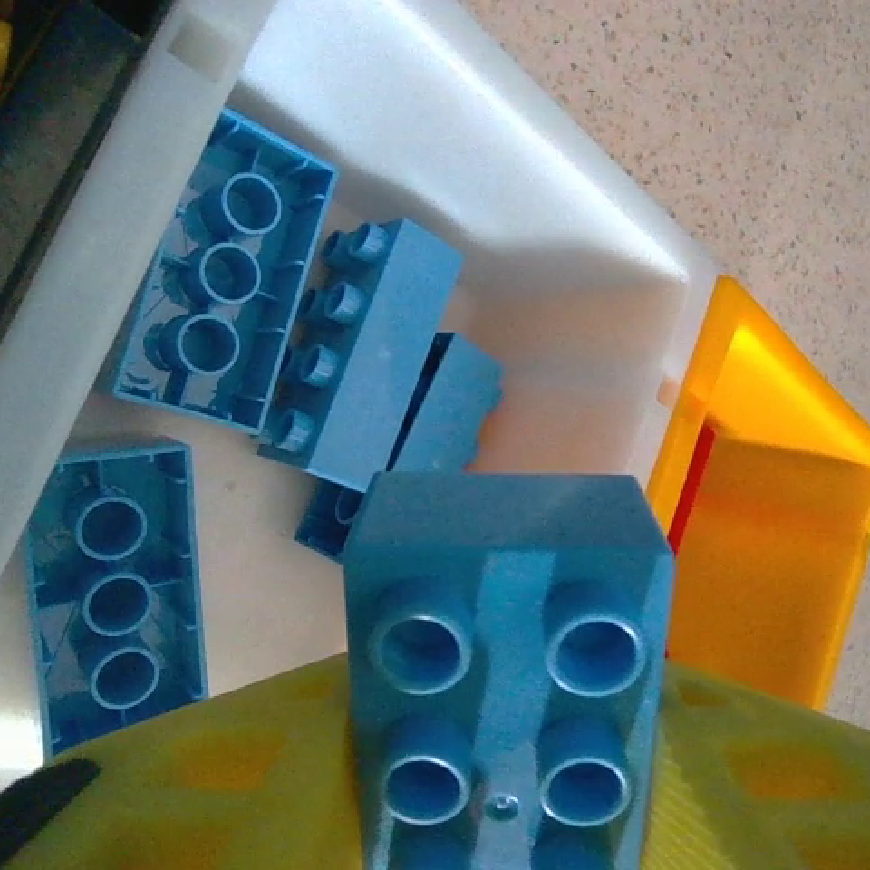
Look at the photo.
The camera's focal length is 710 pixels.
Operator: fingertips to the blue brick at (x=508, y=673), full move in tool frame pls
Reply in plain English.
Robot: To get to the blue brick at (x=508, y=673): 0.00 m to the right, 0.02 m up and 0.01 m back.
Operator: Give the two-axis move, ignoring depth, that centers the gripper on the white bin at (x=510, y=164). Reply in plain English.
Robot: 0.00 m to the right and 0.06 m up, then it's aligned.
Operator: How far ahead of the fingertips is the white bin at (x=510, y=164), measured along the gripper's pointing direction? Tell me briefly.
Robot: 0.08 m ahead.
